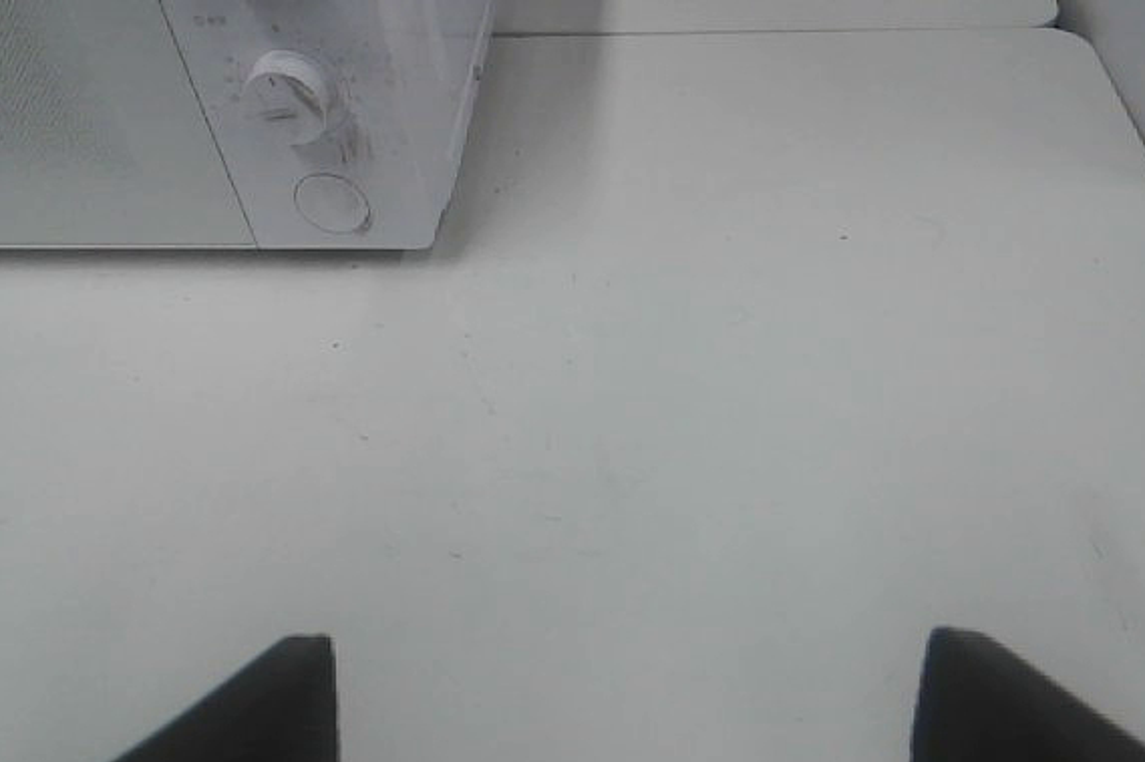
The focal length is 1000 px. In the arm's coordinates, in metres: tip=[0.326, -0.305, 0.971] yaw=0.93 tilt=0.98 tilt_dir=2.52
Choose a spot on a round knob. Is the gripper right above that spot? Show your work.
Round knob: at (292, 95)
Spot straight below the gripper: below the picture
Offset right in the picture ≈ -0.143 m
Offset up in the picture ≈ 0.335 m
Picture right, in the arm's axes = (cos(yaw), sin(yaw)) = (cos(0.93), sin(0.93)) = (0.598, 0.802)
Picture up, in the arm's axes = (-sin(yaw), cos(yaw)) = (-0.802, 0.598)
Move = offset right × picture right + offset up × picture up = -0.143 × (0.598, 0.802) + 0.335 × (-0.802, 0.598) = (-0.354, 0.086) m
New position = tip + move = (0.326, -0.305) + (-0.354, 0.086) = (-0.028, -0.219) m
Length of the move = √((-0.354)² + 0.086²) = 0.364 m
Lined up (within 0.02 m)? 0.364 ≥ 0.02, so no
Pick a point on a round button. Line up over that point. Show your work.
Round button: at (333, 202)
Spot straight below the gripper: below the picture
Offset right in the picture ≈ -0.145 m
Offset up in the picture ≈ 0.346 m
Picture right, in the arm's axes = (cos(yaw), sin(yaw)) = (cos(0.93), sin(0.93)) = (0.598, 0.802)
Picture up, in the arm's axes = (-sin(yaw), cos(yaw)) = (-0.802, 0.598)
Move = offset right × picture right + offset up × picture up = -0.145 × (0.598, 0.802) + 0.346 × (-0.802, 0.598) = (-0.364, 0.091) m
New position = tip + move = (0.326, -0.305) + (-0.364, 0.091) = (-0.038, -0.214) m
Length of the move = √((-0.364)² + 0.091²) = 0.375 m
Lined up before the move (within 0.02 m)? 0.375 ≥ 0.02, so no
